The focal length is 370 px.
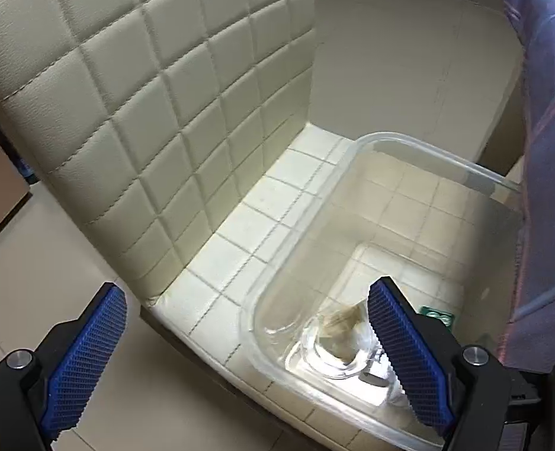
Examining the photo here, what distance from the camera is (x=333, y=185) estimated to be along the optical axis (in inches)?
12.59

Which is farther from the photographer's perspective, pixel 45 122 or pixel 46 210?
pixel 46 210

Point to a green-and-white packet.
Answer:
(438, 316)

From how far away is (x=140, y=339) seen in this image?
2.773 ft

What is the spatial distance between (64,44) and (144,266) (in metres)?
0.246

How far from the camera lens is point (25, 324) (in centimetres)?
85.1

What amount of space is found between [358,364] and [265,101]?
328mm

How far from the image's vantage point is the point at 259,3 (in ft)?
1.076

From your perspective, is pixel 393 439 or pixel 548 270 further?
pixel 393 439

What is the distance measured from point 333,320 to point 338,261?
0.282ft

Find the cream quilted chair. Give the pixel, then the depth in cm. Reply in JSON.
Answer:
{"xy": [129, 50], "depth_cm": 23.1}

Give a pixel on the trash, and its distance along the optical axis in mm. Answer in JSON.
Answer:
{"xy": [345, 326], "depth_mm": 373}

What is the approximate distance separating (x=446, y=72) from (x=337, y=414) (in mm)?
1646

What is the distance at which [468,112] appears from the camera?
4.229 ft

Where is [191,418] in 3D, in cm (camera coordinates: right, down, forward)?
(-18.9, 45.5, 74.6)

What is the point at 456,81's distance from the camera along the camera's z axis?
1.404m

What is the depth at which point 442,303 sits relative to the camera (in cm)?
42.1

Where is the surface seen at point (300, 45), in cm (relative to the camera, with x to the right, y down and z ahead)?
(3.3, -22.9, 42.7)

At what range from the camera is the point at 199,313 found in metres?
0.431

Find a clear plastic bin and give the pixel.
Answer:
(425, 163)

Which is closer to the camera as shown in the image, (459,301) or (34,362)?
(34,362)
